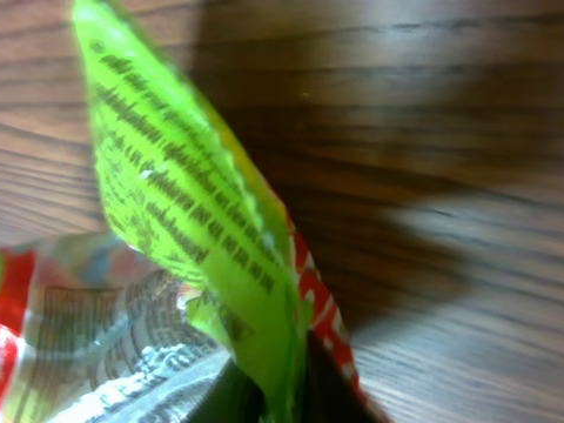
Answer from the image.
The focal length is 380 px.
[request] Tell me the distance from the viewpoint to point [244, 28]. A rough figure will do. Say it as you would aloud.
[reply] Eighty-nine millimetres
[request] How much farther off is point [460, 331] than point [383, 18]? A rough figure will do. Say it as you would aloud.
[reply] Thirty-three millimetres
[request] Need depth of point [9, 166] from the camera. A rough figure will do. Say it as you would aloud.
[reply] One hundred fifty-nine millimetres
[request] Depth estimate for point [322, 38], please. A rough figure will do. Say it as you would aloud.
[reply] Eighty-three millimetres
[request] What's the range from the camera to point [282, 166]? A rough figure will do. Say it as you would aloud.
[reply] One hundred five millimetres
[request] What's the depth of point [396, 166] in this frame? A rough figure will do. Say it as you would aloud.
[reply] Ninety-two millimetres
